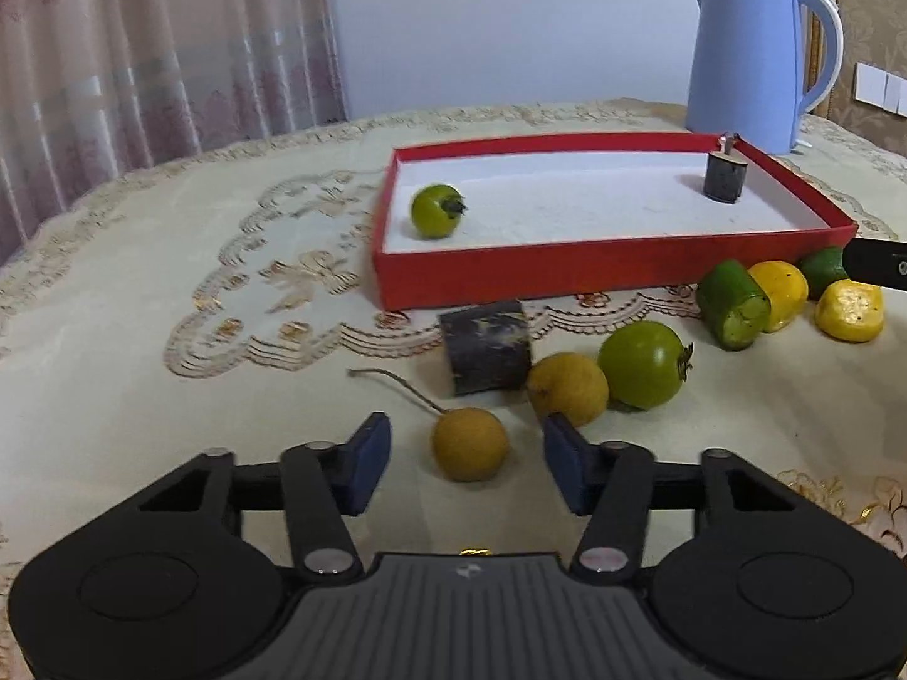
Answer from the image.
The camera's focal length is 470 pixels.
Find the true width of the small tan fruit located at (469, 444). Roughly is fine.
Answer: 3 cm
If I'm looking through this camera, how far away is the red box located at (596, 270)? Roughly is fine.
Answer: 23 cm
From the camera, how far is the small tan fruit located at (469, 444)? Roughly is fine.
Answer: 15 cm
